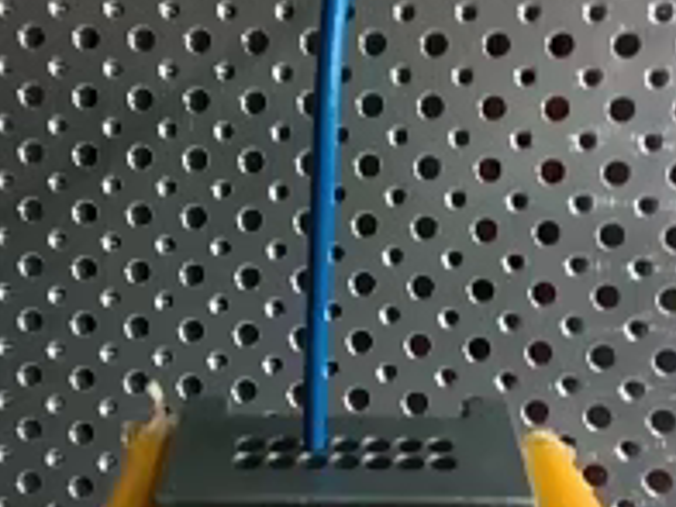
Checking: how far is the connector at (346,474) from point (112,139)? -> 10.9 inches.
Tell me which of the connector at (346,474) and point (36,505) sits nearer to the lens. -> The connector at (346,474).
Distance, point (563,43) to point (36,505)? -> 9.7 inches.
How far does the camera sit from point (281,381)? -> 14.1 inches.
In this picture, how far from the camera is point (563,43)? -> 13.5 inches.
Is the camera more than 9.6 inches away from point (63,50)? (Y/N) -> Y.
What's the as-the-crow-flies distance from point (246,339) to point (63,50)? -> 4.7 inches.
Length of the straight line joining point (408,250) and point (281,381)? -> 2.5 inches.
